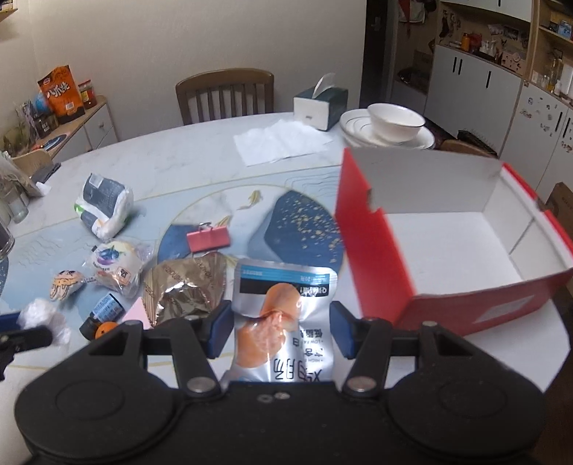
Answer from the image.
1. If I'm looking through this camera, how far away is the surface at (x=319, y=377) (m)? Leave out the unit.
0.123
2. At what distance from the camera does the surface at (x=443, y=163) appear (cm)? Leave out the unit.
32.5
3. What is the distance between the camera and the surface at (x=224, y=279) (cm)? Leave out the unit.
30.1
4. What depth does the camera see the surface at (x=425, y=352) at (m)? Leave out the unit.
0.068
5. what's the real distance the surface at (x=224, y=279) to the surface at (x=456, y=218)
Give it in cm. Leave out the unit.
36.2
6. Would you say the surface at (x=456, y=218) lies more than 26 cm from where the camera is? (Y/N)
Y
